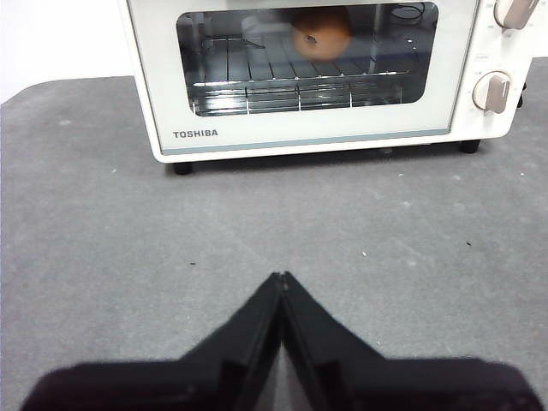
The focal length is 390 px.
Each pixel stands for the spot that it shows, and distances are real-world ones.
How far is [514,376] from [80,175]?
1.440 feet

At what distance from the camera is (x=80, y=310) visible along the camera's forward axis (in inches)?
10.46

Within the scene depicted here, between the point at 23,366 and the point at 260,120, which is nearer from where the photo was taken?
the point at 23,366

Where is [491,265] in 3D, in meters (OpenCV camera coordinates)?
(0.156, 0.044, 0.289)

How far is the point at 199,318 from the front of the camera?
25.8 centimetres

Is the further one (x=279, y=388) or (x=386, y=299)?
(x=386, y=299)

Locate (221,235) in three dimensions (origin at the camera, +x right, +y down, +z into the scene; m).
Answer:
(-0.050, 0.024, 0.327)

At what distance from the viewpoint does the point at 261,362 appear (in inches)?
3.47

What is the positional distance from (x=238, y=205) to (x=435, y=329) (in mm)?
195

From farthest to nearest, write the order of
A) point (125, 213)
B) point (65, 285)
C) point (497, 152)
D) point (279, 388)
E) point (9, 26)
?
point (9, 26), point (497, 152), point (125, 213), point (65, 285), point (279, 388)

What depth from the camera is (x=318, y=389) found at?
0.227 ft

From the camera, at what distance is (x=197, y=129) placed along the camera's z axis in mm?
367

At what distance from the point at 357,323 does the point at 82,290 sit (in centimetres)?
19.4

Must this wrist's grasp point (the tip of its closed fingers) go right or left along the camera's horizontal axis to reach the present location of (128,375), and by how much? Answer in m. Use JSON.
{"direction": "left", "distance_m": 0.022}

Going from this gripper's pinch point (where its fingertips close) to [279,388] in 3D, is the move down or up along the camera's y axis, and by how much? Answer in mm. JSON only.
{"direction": "down", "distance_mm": 73}

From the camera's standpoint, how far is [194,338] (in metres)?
0.246

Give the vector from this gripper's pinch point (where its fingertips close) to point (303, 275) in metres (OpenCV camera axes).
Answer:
(0.016, 0.022, 0.164)

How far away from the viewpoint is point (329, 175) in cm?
40.0

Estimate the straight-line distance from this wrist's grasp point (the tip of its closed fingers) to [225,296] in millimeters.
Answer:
158

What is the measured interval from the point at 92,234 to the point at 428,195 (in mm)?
302

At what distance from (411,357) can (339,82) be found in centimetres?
24.6

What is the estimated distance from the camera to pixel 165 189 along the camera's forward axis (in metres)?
0.388

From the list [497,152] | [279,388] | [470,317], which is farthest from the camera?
[497,152]

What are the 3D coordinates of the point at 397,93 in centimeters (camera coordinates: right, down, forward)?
(11.2, -10.8, 37.4)

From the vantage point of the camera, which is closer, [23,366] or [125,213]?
[23,366]

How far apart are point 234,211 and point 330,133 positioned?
12.4 cm

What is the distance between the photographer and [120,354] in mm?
238
